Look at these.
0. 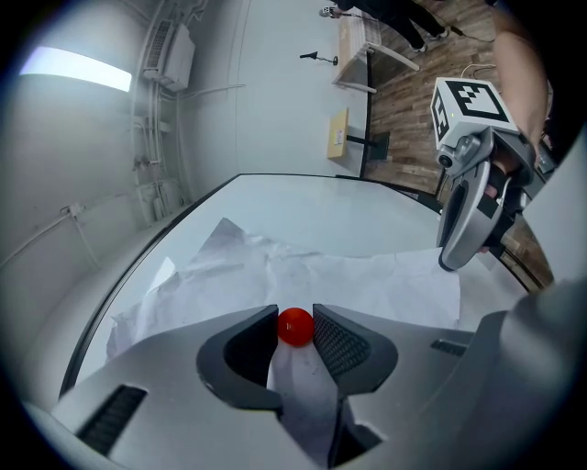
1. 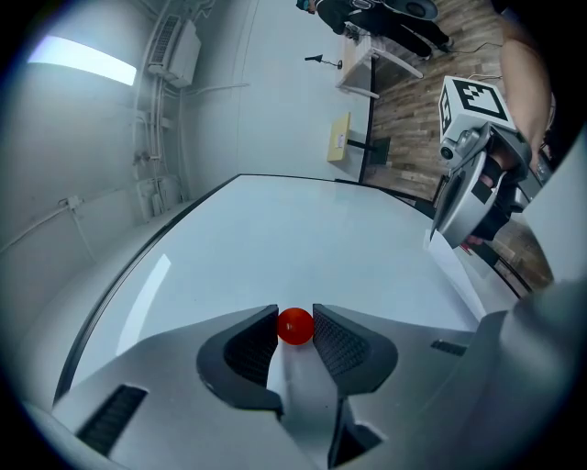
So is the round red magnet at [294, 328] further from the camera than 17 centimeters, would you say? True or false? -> False.
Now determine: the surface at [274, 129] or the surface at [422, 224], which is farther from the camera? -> The surface at [274, 129].
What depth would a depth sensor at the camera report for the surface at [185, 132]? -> About 162.2 centimeters.
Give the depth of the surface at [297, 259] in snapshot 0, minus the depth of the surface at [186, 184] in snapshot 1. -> -182.3 centimeters.
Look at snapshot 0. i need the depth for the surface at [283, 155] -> About 204.1 centimeters.
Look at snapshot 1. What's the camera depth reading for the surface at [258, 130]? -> About 181.6 centimeters.
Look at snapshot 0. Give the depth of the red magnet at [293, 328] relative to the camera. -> About 10.2 centimeters.
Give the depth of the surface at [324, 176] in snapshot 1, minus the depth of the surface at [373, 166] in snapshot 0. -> 39.7 centimeters.
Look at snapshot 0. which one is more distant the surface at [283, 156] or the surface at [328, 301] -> The surface at [283, 156].
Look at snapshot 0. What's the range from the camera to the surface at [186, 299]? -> About 11.0 centimeters.
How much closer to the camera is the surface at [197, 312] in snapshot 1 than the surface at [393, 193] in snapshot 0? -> 50.3 centimeters.
